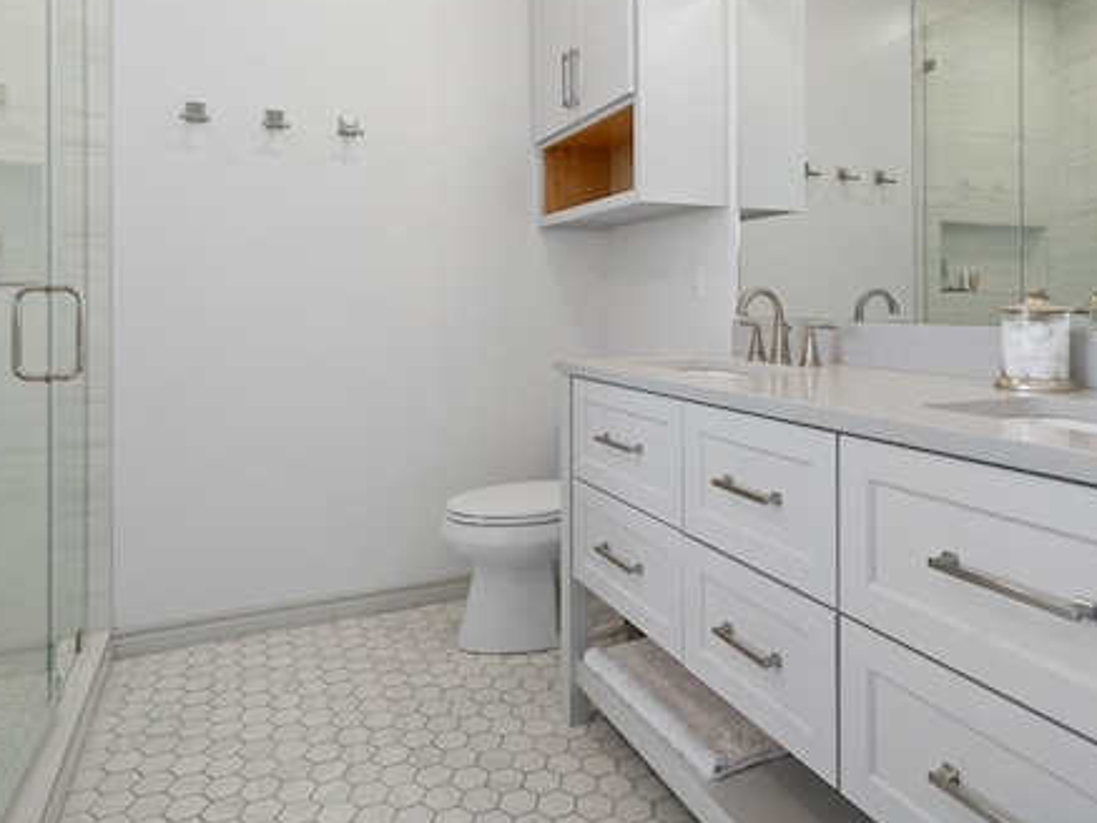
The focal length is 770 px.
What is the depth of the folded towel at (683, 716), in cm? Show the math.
Opposite edges: (601, 646), (750, 767)
Actual size ≈ 36.4 cm
Size in pixels = √((750 − 601)² + (767 − 646)²) = 192 px
Depth = focal length × actual size / size in pixels = 770 × 36.4 / 192 = 146.0 cm
